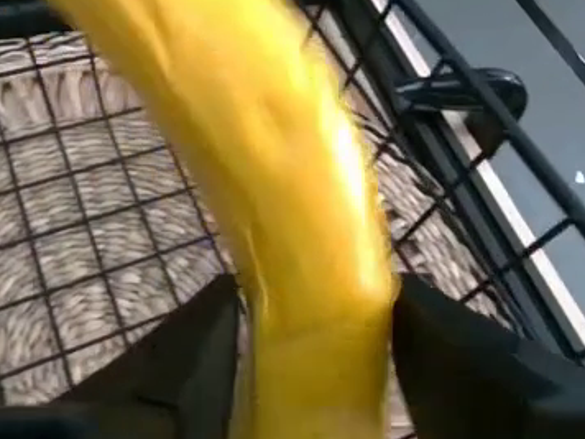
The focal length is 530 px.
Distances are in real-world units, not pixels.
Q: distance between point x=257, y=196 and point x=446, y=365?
approximately 1.5 inches
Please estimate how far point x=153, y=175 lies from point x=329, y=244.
approximately 7.3 inches
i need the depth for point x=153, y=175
approximately 10.2 inches
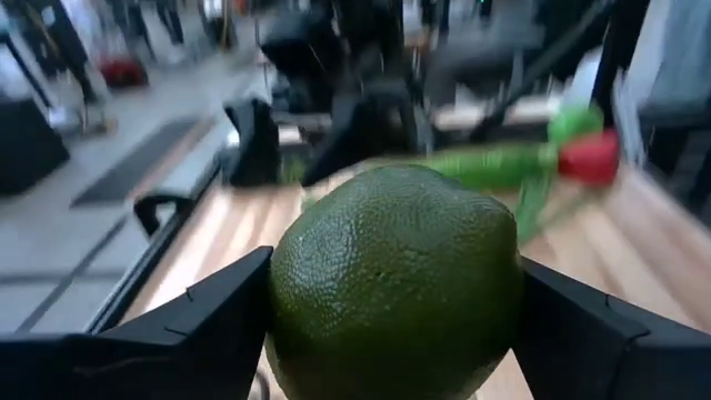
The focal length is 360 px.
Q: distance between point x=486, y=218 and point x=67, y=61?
approximately 185.9 inches
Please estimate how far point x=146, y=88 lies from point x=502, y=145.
approximately 189.2 inches
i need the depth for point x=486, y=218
approximately 3.2 inches
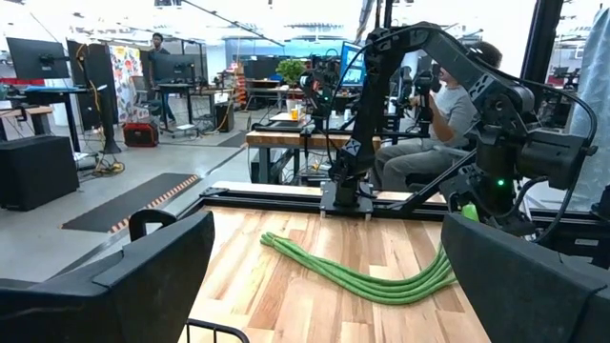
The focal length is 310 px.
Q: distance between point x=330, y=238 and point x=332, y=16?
approximately 193.9 inches
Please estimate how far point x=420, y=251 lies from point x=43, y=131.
approximately 161.2 inches
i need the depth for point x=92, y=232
approximately 93.3 inches
